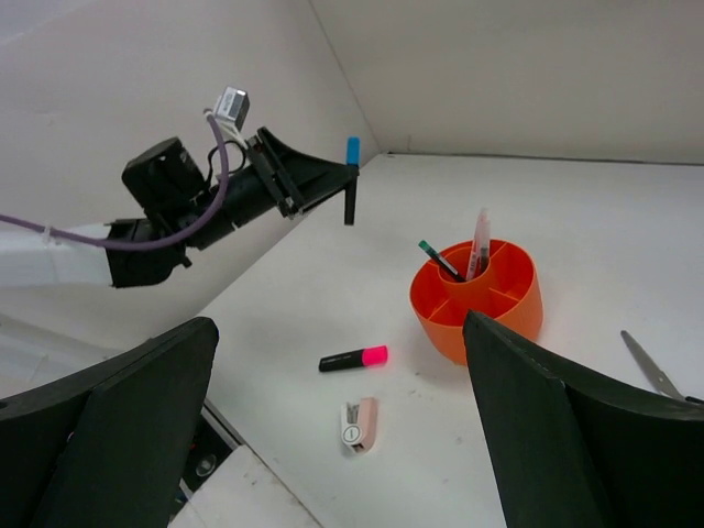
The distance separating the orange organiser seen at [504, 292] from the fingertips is 0.406 metres.
